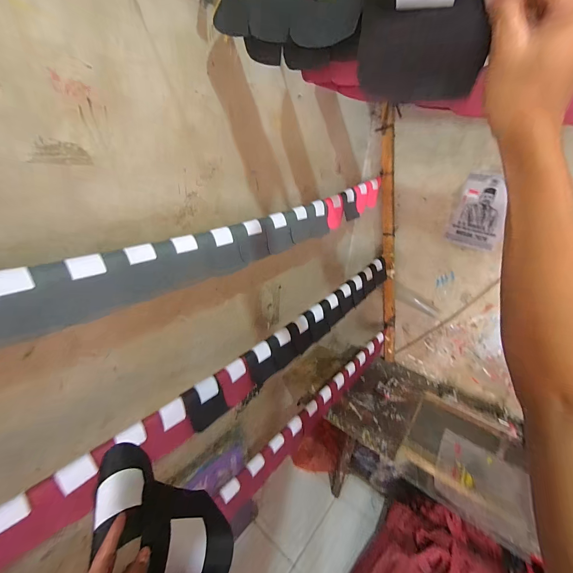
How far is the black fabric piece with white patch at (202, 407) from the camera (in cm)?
67.2
